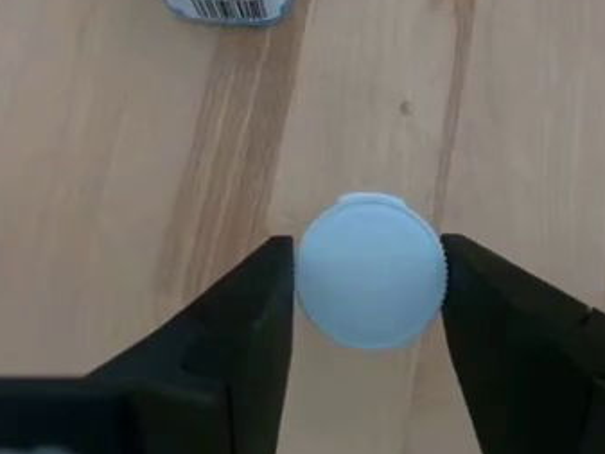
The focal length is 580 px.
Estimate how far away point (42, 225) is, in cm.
16.1
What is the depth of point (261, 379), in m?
0.072
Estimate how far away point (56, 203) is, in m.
0.162
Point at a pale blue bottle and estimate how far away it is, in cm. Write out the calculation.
Pixel: (370, 271)
Endpoints: (370, 192), (370, 349)
Size in the image = 349 - 192 = 157 px
True size ≈ 2.6 cm
Distance = focal length × true size / size in the image = 580 × 2.6 / 157 = 9.6 cm
